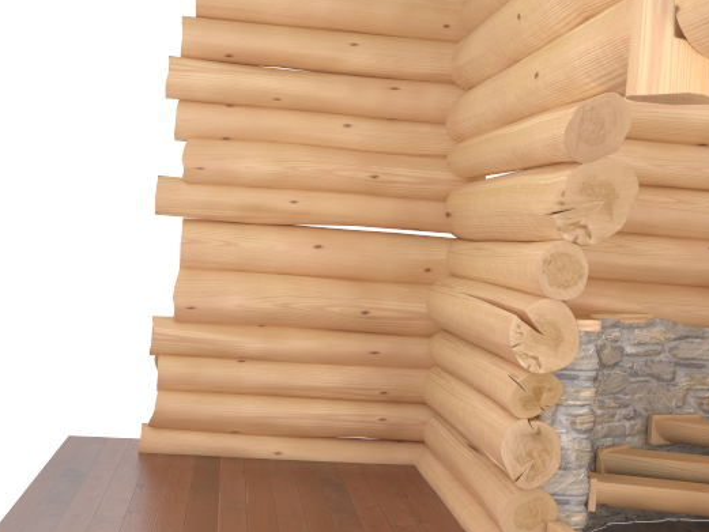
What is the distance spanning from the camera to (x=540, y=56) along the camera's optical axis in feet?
23.3

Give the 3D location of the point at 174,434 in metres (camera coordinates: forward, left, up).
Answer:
(10.18, 1.50, -1.41)

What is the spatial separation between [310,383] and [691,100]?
5.73 metres

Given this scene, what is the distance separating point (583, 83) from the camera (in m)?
6.38

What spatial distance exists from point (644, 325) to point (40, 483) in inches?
176

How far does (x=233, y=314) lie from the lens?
10.1m

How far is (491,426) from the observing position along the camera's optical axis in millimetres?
7590

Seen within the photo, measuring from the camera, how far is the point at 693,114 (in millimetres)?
8482

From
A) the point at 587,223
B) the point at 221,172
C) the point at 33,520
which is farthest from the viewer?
the point at 221,172

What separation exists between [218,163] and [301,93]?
0.90 m

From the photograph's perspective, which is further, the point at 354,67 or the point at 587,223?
the point at 354,67

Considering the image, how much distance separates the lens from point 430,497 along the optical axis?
9050 mm

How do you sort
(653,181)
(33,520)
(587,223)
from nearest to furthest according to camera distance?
1. (587,223)
2. (33,520)
3. (653,181)

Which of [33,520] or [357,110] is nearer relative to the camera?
[33,520]

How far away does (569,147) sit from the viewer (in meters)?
6.59

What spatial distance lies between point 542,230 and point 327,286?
3.19 m

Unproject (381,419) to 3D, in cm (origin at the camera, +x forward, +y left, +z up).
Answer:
(1027, -23, -131)

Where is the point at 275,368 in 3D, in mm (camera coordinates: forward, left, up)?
(10231, 663, -862)

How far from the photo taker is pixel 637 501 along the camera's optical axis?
7.54 m

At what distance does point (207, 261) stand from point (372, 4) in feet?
8.35

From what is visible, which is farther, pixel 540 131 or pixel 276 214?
pixel 276 214

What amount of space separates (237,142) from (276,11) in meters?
1.13

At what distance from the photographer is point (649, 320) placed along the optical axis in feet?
28.1
